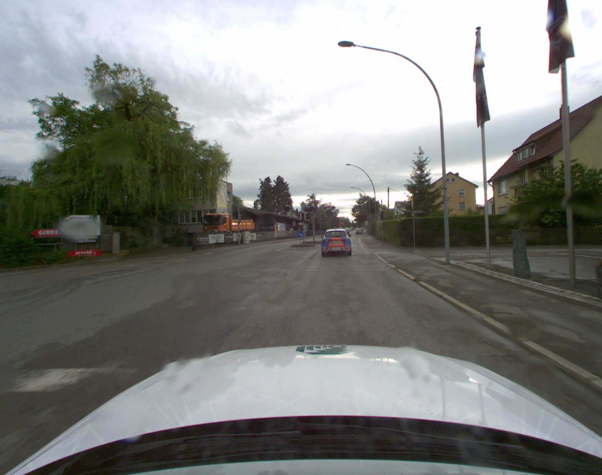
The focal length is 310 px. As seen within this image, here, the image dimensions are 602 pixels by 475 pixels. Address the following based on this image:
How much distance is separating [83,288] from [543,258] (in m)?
15.2

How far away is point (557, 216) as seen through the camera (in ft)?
62.7

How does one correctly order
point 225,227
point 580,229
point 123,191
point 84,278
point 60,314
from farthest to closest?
point 225,227
point 123,191
point 580,229
point 84,278
point 60,314

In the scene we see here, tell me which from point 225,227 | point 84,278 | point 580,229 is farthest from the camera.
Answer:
point 225,227

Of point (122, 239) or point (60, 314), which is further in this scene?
point (122, 239)

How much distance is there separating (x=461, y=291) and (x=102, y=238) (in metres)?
23.5

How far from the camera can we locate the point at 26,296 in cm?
794

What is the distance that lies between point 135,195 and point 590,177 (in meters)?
31.2

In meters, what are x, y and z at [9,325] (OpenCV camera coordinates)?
(-4.88, 1.44, 5.51)

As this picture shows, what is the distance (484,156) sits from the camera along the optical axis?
9894mm

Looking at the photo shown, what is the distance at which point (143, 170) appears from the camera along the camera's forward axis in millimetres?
22133

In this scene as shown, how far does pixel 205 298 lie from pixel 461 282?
620 centimetres

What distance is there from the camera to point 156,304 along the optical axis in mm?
6695

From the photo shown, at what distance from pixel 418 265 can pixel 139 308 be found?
889cm

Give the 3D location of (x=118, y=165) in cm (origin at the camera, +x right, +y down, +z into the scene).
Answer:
(-1248, -495, 2183)

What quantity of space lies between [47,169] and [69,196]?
113 inches

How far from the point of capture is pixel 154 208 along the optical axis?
34.5m

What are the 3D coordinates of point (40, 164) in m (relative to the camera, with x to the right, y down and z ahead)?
(-18.39, -5.14, 22.81)

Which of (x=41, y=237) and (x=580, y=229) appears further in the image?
(x=41, y=237)

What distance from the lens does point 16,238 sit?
2050 cm

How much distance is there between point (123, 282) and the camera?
32.3 ft

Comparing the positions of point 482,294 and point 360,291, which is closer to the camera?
point 482,294

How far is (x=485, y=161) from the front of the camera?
987 centimetres
